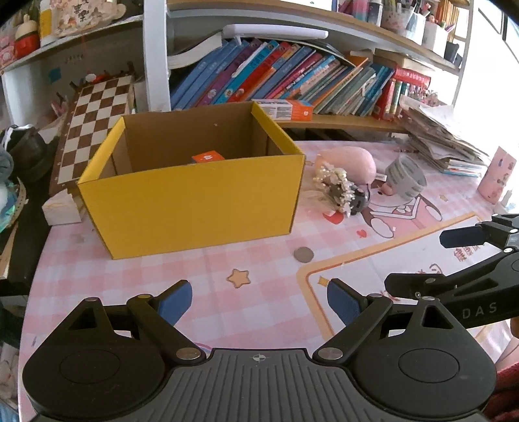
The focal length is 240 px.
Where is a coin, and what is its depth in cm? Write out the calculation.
Pixel: (304, 254)
Edges: (293, 254), (314, 254)
Apparent span = 314 − 293 = 21 px
Actual span ≈ 2.7 cm
Distance from the camera = focal length × actual span / apparent span = 240 × 2.7 / 21 = 30.9 cm
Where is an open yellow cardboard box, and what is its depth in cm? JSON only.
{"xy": [194, 198], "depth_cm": 24.2}
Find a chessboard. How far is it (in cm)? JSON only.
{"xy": [94, 113], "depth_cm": 35.6}
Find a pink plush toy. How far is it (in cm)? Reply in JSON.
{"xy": [349, 160], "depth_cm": 37.1}
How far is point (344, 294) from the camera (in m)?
0.111
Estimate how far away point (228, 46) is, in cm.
43.7
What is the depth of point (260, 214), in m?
0.283
